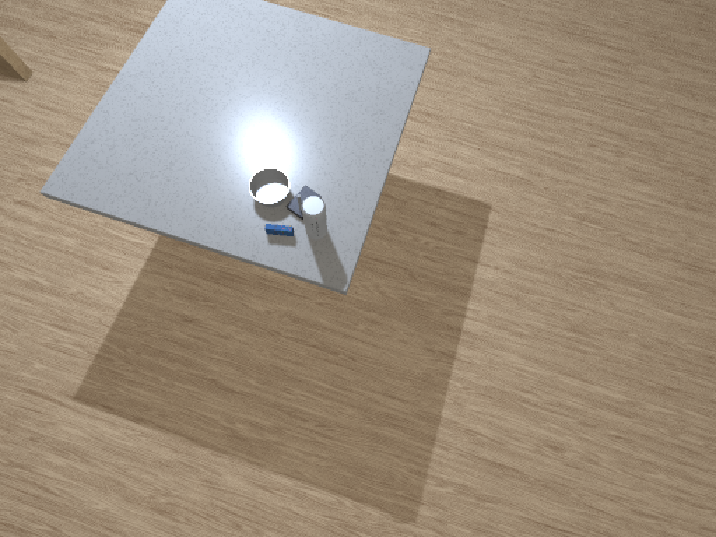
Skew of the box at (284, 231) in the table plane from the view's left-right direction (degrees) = 5°
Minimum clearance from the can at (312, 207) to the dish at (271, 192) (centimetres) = 8 centimeters
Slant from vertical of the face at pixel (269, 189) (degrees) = 90°
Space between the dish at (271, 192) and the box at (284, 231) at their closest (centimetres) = 5 centimeters
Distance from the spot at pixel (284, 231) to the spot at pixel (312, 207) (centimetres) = 13 centimeters
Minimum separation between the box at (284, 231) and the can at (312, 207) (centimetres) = 3 centimeters
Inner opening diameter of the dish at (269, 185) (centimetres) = 10 centimeters
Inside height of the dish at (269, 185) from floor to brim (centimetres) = 3 centimeters
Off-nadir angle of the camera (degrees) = 19°
